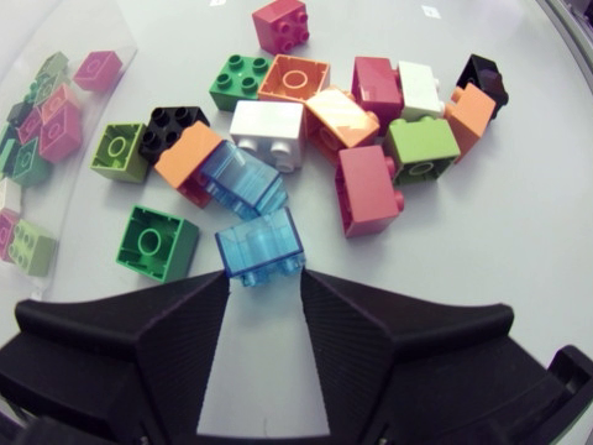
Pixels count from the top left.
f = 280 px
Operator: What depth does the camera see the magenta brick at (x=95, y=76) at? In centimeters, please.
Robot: About 17.0 cm
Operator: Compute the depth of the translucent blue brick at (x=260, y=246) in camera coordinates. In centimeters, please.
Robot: About 10.7 cm
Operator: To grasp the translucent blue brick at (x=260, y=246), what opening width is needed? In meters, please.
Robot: About 0.030 m
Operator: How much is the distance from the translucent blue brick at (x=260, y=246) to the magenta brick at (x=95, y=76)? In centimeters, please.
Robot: About 18.1 cm
